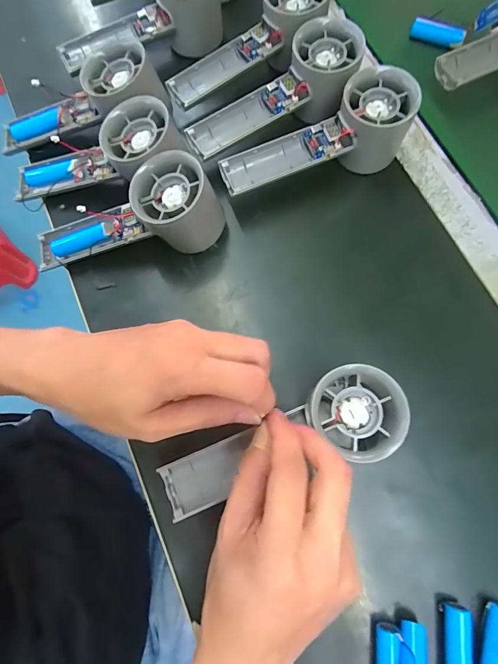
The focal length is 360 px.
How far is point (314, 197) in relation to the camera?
0.331 m

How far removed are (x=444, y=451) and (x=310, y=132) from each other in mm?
273

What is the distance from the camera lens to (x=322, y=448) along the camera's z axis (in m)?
0.197

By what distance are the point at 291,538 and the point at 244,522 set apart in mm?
34

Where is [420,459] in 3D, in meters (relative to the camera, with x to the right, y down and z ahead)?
(0.130, 0.096, 0.273)

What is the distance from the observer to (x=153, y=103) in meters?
0.278

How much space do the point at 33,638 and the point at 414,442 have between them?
338 mm

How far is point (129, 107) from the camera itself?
0.281m

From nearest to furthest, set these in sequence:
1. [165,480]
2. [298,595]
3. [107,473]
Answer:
[298,595], [165,480], [107,473]

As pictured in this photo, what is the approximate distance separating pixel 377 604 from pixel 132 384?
0.216 m

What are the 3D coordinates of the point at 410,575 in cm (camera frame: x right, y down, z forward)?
(11.0, 16.5, 24.5)

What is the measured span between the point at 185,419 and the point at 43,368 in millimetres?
87

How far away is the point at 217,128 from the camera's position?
1.028ft

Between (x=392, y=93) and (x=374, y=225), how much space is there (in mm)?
99

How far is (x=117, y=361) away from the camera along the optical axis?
0.649ft

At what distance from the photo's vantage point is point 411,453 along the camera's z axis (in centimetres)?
27.6

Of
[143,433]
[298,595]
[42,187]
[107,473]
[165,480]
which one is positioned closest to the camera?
[298,595]

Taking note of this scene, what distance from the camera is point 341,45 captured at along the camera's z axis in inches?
11.76

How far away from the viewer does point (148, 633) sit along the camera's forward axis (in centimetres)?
38.2

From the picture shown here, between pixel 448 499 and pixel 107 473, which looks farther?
pixel 107 473

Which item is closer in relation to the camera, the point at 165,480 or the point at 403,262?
the point at 165,480

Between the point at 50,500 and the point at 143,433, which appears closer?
the point at 143,433

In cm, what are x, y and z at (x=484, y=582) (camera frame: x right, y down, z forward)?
(15.4, 16.5, 23.8)
